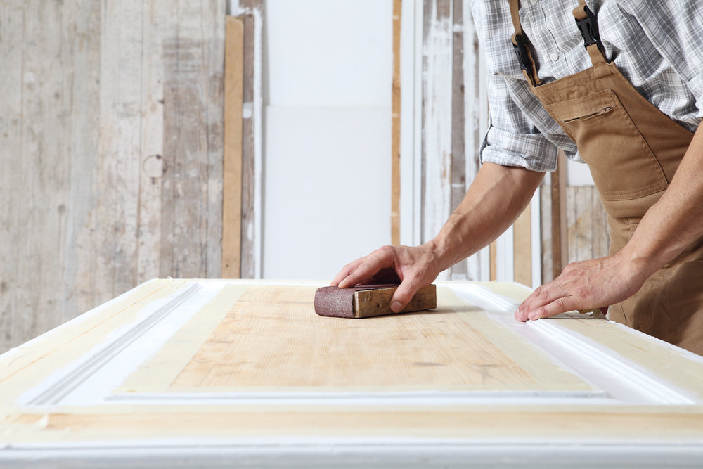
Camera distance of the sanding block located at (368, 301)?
That's 90.4 centimetres.
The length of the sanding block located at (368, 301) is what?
I'd say 14.6 centimetres.
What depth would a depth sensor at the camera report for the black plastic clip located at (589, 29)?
Depth: 98.9 centimetres.
